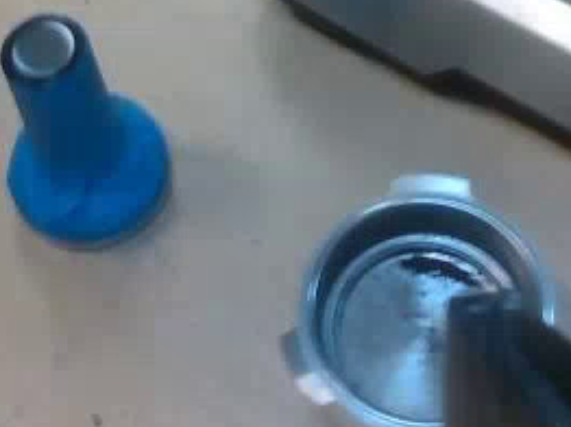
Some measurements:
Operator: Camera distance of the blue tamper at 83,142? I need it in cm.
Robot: about 37.2 cm
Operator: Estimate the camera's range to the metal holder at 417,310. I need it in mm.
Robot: about 336 mm
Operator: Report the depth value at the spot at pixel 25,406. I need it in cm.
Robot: about 38.2 cm
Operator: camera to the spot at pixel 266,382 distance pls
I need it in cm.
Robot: about 38.0 cm
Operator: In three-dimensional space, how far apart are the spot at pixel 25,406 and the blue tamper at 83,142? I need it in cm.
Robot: about 7.8 cm
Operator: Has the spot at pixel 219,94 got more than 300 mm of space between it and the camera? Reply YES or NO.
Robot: YES
